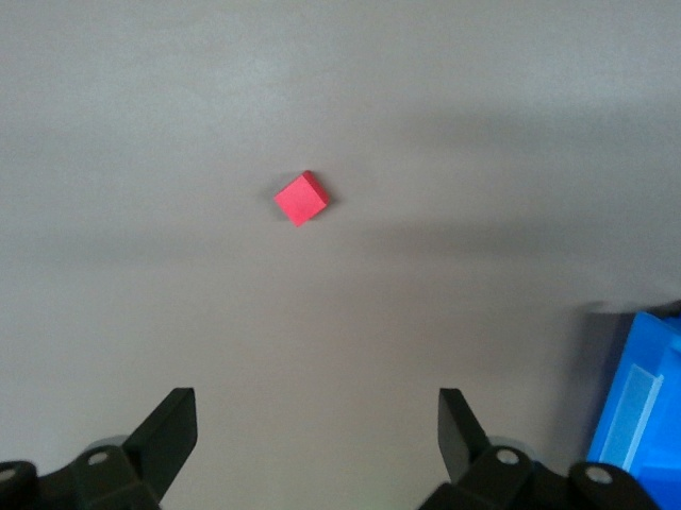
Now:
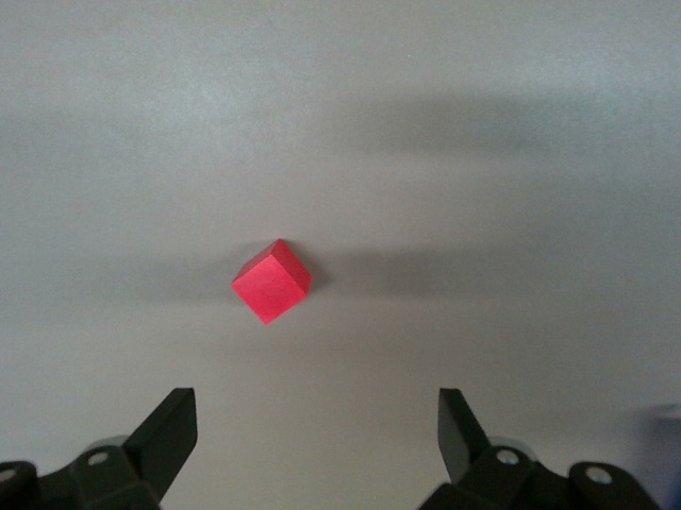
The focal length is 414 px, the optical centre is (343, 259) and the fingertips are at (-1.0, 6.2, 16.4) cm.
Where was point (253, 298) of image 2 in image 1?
[287, 207]
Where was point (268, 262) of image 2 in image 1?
[298, 184]
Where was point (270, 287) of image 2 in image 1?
[301, 199]
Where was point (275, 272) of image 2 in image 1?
[303, 190]
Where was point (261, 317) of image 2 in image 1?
[293, 220]
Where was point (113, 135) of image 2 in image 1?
[194, 96]
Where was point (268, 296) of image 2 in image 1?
[298, 206]
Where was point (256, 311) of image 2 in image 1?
[289, 216]
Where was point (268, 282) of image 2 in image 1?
[300, 195]
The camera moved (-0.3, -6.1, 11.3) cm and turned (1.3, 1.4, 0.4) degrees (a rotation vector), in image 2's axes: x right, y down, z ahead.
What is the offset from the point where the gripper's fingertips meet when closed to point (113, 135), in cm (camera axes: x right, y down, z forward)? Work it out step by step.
Same point in image 1: (194, 96)
Lens distortion: small
Without the rotation = (194, 96) rotated by (-1.3, -1.4, -0.4) degrees = (183, 106)
Shift in x = 183 - 113 = 70 px
Pixels from centre = 183 - 343 = -160 px
Depth = (focal length · move right - pixels from centre · move ahead) / shift = (414 · (-0.3) - (-160) · 11.3) / 70 = (-124.2 - (-1808)) / 70 = 1683.8 / 70 = 24.1 cm
Right of the camera ≈ -13.6 cm
Down from the camera ≈ -7.3 cm
Offset = (right, down, depth) - fingertips = (-13.6, -7.3, 24.1) - (-1.0, 6.2, 16.4) = (-12.6, -13.5, 7.7) cm
Would closing now pinch that exact spot? no
